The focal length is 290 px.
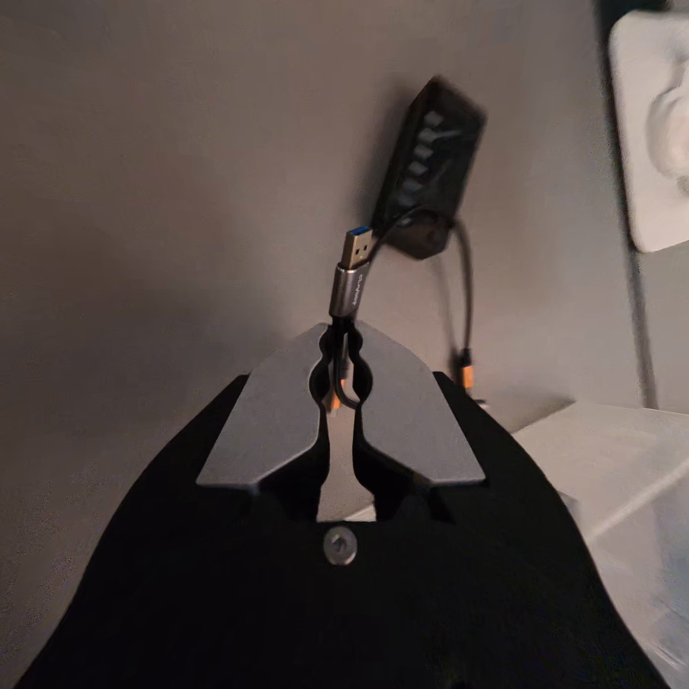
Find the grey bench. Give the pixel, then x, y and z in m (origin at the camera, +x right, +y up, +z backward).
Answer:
[168,168], at (-0.099, 0.099, -0.162)

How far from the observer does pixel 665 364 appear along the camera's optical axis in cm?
33.3

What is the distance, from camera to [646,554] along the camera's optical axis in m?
0.271

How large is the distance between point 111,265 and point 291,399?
14.3 cm

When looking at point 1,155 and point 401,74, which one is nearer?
point 1,155

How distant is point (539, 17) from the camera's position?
246mm

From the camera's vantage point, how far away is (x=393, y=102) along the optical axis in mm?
206

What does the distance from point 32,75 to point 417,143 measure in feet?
0.675

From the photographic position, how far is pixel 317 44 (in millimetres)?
186

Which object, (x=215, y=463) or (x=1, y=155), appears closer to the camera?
(x=215, y=463)

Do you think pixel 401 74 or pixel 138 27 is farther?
pixel 401 74

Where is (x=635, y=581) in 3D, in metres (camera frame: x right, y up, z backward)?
(0.284, -0.231, -0.282)

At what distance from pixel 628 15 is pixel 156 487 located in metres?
0.513

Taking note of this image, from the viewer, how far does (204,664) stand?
0.126 feet

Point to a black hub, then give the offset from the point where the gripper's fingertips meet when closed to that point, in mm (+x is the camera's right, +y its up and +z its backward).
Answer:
[429, 164], offset (57, 112, -47)

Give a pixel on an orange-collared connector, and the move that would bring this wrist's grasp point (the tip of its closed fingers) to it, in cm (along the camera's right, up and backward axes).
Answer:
[467, 373], offset (9.7, -2.9, -8.0)

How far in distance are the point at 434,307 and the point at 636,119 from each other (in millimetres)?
301

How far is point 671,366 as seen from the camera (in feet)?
1.106

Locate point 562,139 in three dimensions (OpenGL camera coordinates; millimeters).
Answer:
(198, 185, -262)

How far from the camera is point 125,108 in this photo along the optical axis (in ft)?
0.507
